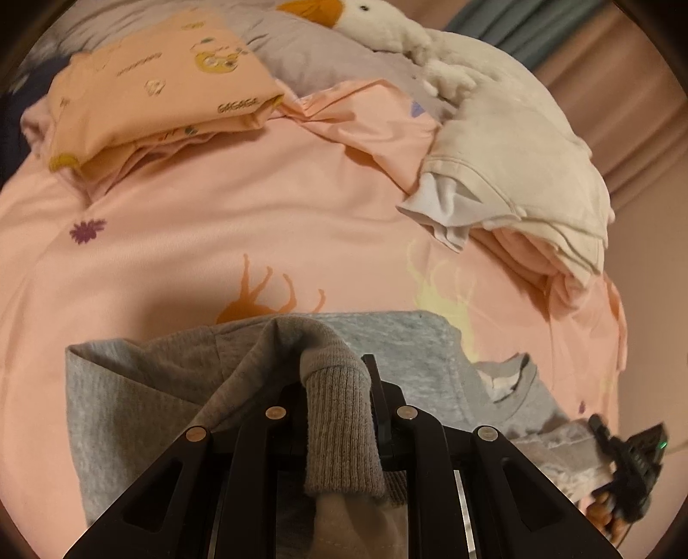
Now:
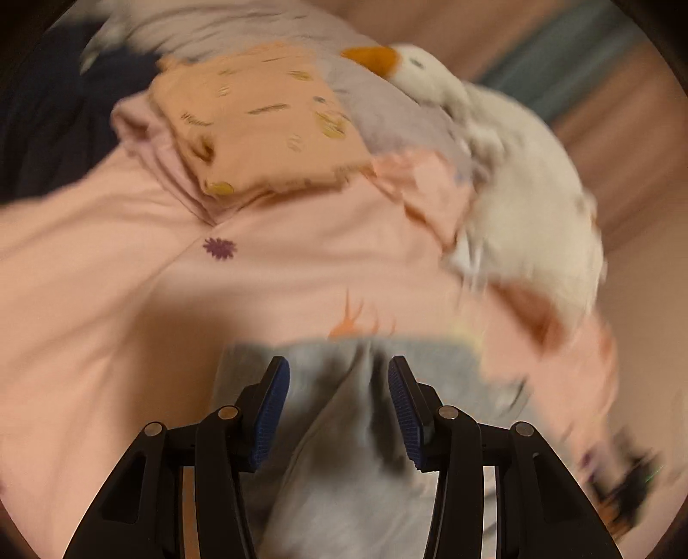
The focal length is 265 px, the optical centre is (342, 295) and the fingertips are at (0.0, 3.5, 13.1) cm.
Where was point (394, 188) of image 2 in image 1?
[329, 128]
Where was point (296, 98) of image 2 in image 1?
[176, 45]
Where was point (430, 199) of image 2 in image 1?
[378, 134]
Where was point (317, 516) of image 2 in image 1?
out of view
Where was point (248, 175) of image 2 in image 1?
[94, 138]
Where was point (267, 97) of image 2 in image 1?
[141, 54]
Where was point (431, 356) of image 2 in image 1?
[379, 337]
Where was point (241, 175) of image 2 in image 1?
[87, 140]
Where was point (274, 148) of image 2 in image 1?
[128, 99]
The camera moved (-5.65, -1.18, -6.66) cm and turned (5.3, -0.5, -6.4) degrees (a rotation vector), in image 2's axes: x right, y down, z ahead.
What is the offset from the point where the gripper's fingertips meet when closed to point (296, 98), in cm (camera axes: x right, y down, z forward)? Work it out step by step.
In image 1: (176, 45)
Lens distortion: too large to triangulate
Depth by eye ≈ 17.5 cm
Right of the camera ≈ -3.9 cm
Down from the camera ≈ -16.5 cm
Offset = (right, down, depth) - fingertips = (-3.9, -16.5, 17.5) - (0.0, 3.5, 13.1) = (-3.9, -20.0, 4.4) cm
Would closing now pinch that exact spot? no
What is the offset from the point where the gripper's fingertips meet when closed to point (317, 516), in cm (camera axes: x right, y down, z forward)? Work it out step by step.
In image 1: out of view, so can't triangulate
Depth by eye ≈ 11.5 cm
Right of the camera ≈ -1.5 cm
Down from the camera ≈ 13.0 cm
Offset = (right, down, depth) - fingertips = (-1.5, 13.0, 11.5) - (0.0, 3.5, 13.1) = (-1.5, 9.5, -1.6) cm
Would closing now pinch that exact spot? no
